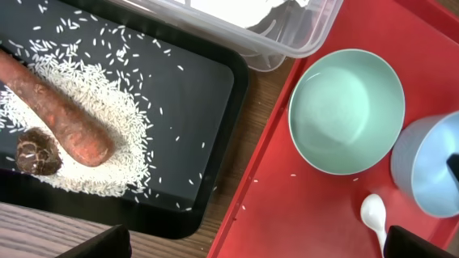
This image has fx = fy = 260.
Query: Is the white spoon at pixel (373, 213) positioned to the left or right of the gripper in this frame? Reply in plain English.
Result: Compared with the jaws, the white spoon at pixel (373, 213) is off to the right.
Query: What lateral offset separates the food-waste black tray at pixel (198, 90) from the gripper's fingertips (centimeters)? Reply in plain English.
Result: With respect to the gripper tips, the lateral displacement of the food-waste black tray at pixel (198, 90) is 6.1 centimeters left.
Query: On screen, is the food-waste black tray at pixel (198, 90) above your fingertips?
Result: Yes.
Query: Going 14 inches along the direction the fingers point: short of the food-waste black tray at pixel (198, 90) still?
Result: No
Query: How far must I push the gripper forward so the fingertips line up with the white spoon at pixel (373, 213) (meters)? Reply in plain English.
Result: Looking down the gripper's axis, the fingertips are behind the white spoon at pixel (373, 213) by 0.180 meters.
